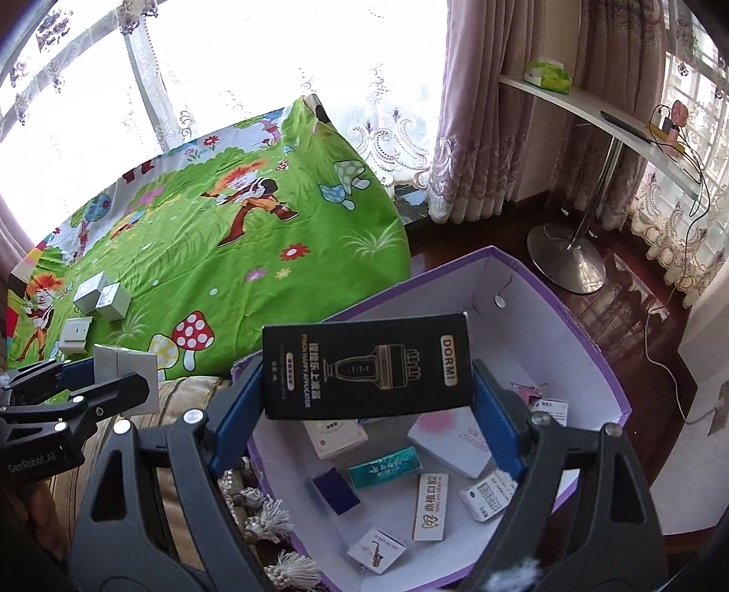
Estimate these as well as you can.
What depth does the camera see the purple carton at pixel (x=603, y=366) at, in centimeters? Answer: 18.9 cm
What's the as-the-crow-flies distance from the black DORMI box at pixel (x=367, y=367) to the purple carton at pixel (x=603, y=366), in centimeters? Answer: 24.6 cm
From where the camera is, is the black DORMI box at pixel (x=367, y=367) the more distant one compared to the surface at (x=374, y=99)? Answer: no
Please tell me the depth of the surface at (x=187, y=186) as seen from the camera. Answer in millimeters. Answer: 490 mm
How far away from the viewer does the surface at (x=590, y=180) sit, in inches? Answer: 39.5 in
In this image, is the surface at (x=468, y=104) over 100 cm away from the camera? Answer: no
